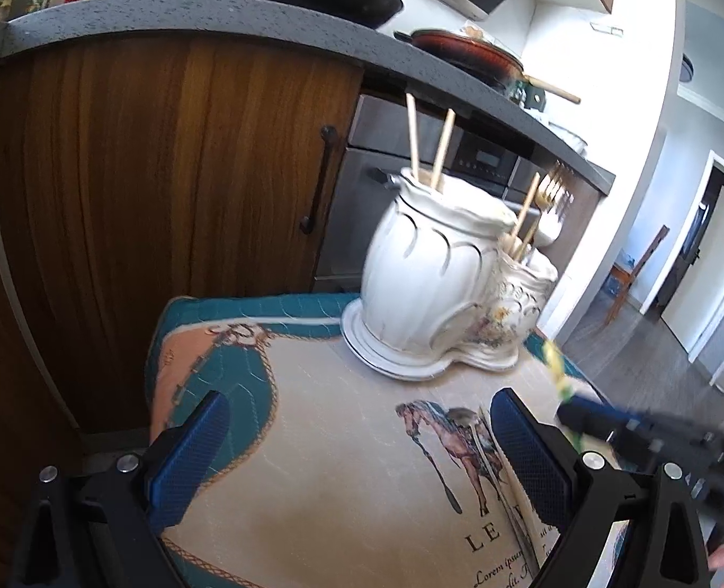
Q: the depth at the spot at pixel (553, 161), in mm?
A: 692
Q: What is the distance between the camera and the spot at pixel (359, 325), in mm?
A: 264
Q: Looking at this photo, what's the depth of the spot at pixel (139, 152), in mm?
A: 271
